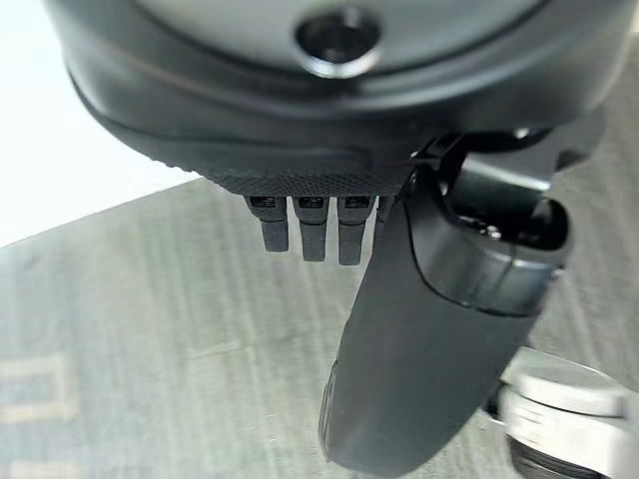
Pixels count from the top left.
Prompt: From where this photo was taken, how far away is pixel (176, 27)?
Response: roughly 4.3 cm

Prompt: Pixel (210, 310) — depth?
Response: roughly 52.4 cm

Prompt: Between pixel (139, 460) and pixel (86, 162), what's the distance?
Response: roughly 53.0 cm

Prompt: How far do you reckon pixel (360, 348) is from pixel (210, 310)?
Response: roughly 49.5 cm

